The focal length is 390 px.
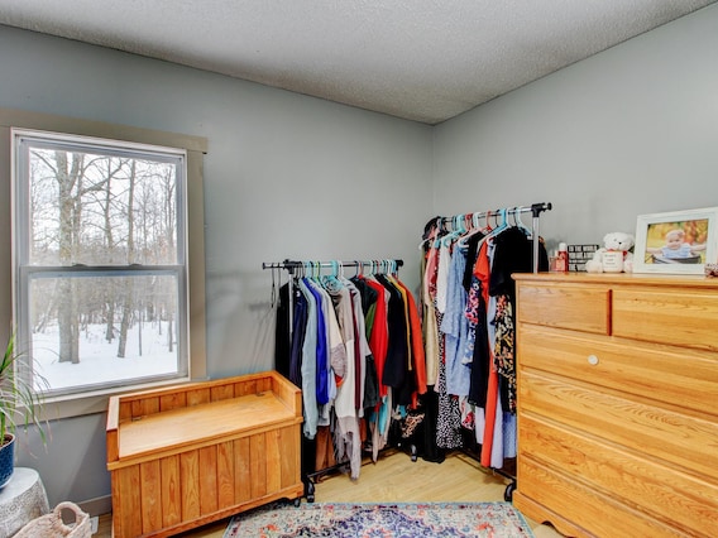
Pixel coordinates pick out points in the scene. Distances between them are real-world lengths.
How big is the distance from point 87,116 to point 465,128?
250 cm

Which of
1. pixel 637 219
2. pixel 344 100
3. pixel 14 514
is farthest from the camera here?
pixel 344 100

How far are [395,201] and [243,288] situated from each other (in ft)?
4.59

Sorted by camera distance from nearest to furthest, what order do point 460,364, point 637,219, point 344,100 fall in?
point 637,219, point 460,364, point 344,100

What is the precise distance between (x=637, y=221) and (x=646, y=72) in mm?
786

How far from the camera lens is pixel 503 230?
226cm

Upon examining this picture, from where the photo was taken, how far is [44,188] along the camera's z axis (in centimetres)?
206

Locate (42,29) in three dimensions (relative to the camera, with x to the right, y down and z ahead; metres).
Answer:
(-1.59, -1.21, 1.98)

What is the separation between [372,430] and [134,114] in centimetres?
241

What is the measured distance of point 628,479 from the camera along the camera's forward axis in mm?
1598

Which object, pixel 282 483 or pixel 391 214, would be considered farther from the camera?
pixel 391 214

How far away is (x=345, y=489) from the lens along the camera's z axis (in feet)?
7.68

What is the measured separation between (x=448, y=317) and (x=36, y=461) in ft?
7.65

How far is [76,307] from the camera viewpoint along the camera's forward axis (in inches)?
84.2

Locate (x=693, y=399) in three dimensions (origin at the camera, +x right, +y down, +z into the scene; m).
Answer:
(1.23, 0.48, 1.42)

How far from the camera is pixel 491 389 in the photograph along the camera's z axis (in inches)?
85.9

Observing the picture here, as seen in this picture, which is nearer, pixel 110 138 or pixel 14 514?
pixel 14 514

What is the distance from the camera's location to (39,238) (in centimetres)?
206

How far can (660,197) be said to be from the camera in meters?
1.95

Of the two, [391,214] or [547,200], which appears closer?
[547,200]

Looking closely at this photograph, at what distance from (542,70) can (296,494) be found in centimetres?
289

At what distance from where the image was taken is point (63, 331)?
211cm

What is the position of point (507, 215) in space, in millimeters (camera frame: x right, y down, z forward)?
(984, -356, 2565)
